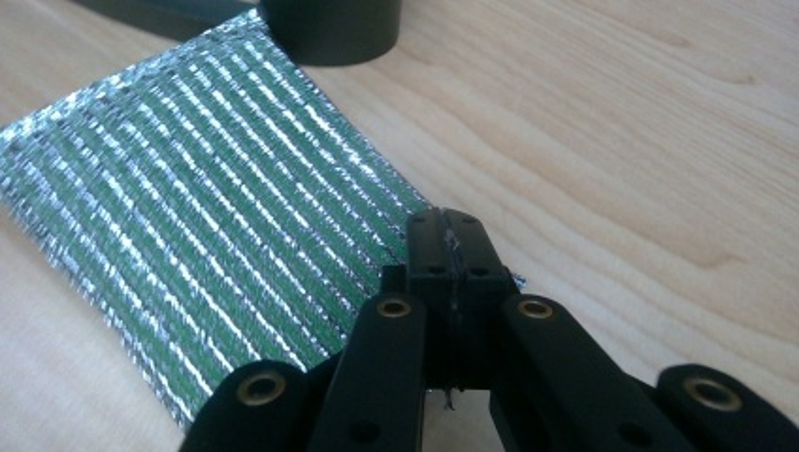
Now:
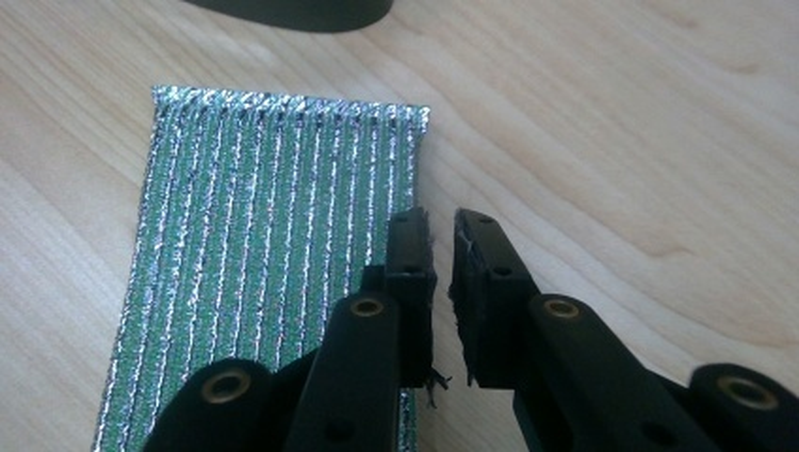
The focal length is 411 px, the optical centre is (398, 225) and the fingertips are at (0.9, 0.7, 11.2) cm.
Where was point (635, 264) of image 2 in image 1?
[689, 277]
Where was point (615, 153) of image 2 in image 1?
[642, 165]
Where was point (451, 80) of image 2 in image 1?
[466, 104]
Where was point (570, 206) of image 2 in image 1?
[609, 220]
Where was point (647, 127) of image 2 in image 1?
[667, 138]
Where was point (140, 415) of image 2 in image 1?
out of view
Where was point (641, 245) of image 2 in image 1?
[691, 257]
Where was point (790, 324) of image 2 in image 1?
out of view
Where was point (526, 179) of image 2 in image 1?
[559, 197]
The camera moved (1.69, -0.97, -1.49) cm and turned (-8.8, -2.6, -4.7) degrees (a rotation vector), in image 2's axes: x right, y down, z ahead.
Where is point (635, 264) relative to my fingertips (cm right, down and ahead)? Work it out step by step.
Match in image 1: (689, 277)
Lens distortion: small
With the camera's turn undone = (689, 277) rotated by (8.8, 2.6, 4.7) degrees = (711, 239)
Parallax in x = 711 - 635 = 76 px
Pixels from centre = 711 - 398 = 313 px
Depth = (focal length × move right - pixels from centre × move ahead) / parallax = (411 × 1.69 - 313 × (-1.49)) / 76 = (694.59 - (-466.37)) / 76 = 1160.96 / 76 = 15.3 cm
Right of the camera = (x - centre x) × depth / focal length = (635 - 398) × 15.3 / 411 = 8.8 cm
Down from the camera = (y - centre y) × depth / focal length = (264 - 225) × 15.3 / 411 = 1.5 cm
Offset = (right, down, depth) - fingertips = (8.8, 1.5, 15.3) - (0.9, 0.7, 11.2) = (7.9, 0.8, 4.1) cm
Would closing now pinch that exact spot? no
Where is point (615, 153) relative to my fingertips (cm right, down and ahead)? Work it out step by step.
Match in image 1: (642, 165)
Lens distortion: small
With the camera's turn undone = (642, 165) rotated by (8.8, 2.6, 4.7) degrees = (683, 118)
Parallax in x = 683 - 615 = 68 px
Pixels from centre = 683 - 398 = 285 px
Depth = (focal length × move right - pixels from centre × move ahead) / parallax = (411 × 1.69 - 285 × (-1.49)) / 68 = (694.59 - (-424.65)) / 68 = 1119.24 / 68 = 16.5 cm
Right of the camera = (x - centre x) × depth / focal length = (615 - 398) × 16.5 / 411 = 8.7 cm
Down from the camera = (y - centre y) × depth / focal length = (153 - 225) × 16.5 / 411 = -2.9 cm
Offset = (right, down, depth) - fingertips = (8.7, -2.9, 16.5) - (0.9, 0.7, 11.2) = (7.8, -3.6, 5.3) cm
Would closing now pinch that exact spot? no
